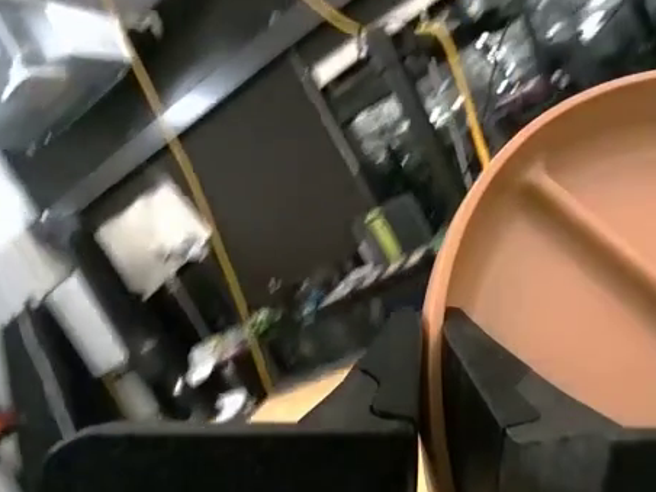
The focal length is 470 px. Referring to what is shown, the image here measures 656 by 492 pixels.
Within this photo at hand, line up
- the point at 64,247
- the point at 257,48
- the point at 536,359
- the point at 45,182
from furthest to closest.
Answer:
the point at 45,182, the point at 257,48, the point at 64,247, the point at 536,359

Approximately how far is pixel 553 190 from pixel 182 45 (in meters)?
3.519

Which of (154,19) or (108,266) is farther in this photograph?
(154,19)

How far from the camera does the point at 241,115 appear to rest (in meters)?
3.294

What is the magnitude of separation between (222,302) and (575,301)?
12.056 feet

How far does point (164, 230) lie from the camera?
3.695 meters

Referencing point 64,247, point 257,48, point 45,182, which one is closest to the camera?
point 64,247

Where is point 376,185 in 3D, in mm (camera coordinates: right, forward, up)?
(336, 3166, 412)

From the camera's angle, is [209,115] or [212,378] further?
[209,115]

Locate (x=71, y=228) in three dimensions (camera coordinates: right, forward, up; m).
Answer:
(-0.937, 1.813, 0.064)

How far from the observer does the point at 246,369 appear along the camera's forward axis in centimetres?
244.1

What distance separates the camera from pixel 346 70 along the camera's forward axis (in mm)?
3059

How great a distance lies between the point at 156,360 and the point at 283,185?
1726 millimetres

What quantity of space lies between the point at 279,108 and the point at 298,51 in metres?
0.384

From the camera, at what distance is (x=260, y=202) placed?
132.78 inches

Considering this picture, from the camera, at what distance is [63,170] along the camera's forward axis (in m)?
3.696

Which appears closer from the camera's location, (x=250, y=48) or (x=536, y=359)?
(x=536, y=359)

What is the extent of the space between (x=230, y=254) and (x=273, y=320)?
1.113 meters

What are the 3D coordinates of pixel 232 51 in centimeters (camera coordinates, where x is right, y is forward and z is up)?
(-61.5, 315.6, 127.8)

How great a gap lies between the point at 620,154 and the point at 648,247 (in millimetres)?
30

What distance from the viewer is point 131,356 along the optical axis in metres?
1.851

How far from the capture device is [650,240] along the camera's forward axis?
0.129 m

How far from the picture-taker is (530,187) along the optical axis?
0.133 meters
